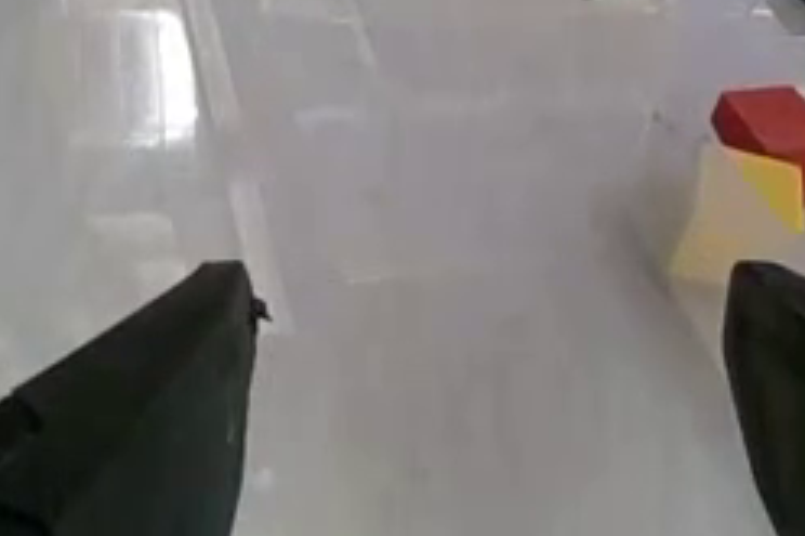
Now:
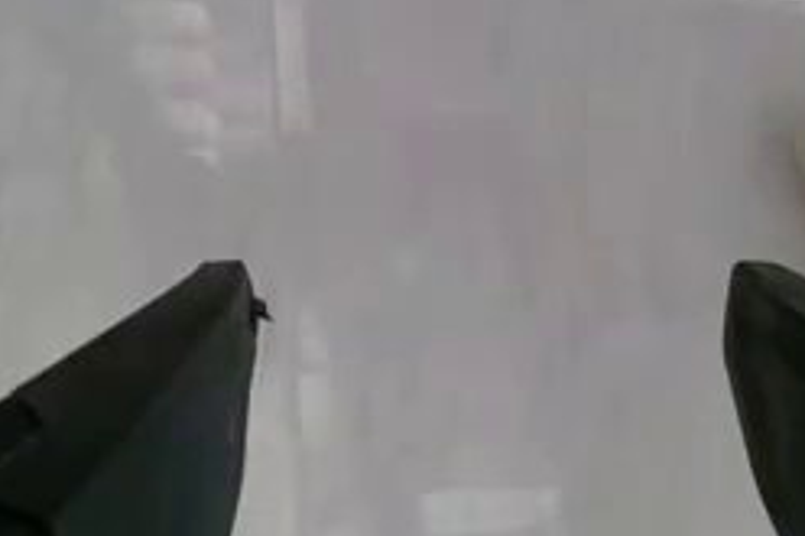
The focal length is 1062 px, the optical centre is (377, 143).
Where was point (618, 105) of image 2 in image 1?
[449, 219]
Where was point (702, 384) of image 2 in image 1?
[565, 489]
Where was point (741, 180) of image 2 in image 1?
[586, 270]
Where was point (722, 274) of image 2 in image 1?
[575, 369]
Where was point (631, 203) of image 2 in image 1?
[470, 314]
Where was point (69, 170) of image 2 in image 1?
out of view
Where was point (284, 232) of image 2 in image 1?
hidden
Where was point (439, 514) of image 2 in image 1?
out of view
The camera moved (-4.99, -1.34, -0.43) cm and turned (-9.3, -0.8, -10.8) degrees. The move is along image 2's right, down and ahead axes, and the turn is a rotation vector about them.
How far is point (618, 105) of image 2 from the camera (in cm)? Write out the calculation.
Match in image 1: (449, 219)
Lens distortion: small
Without the rotation = (449, 219) rotated by (9.3, 0.8, 10.8) degrees = (465, 61)
Parallax in x = 465 − 618 = -153 px
Pixels from centre = 465 − 377 = 88 px
Depth = (focal length × move right − pixels from centre × move ahead) ÷ parallax = (1062 × (-4.99) − 88 × (-0.43)) ÷ (-153) = (-5299.38 − (-37.84)) ÷ (-153) = -5261.54 ÷ (-153) = 34.4 cm
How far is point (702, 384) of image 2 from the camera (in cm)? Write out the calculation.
Match in image 1: (565, 489)
Lens distortion: small
Without the rotation = (565, 489) rotated by (9.3, 0.8, 10.8) degrees = (523, 337)
Parallax in x = 523 − 702 = -179 px
Pixels from centre = 523 − 377 = 146 px
Depth = (focal length × move right − pixels from centre × move ahead) ÷ parallax = (1062 × (-4.99) − 146 × (-0.43)) ÷ (-179) = (-5299.38 − (-62.78)) ÷ (-179) = -5236.6 ÷ (-179) = 29.3 cm
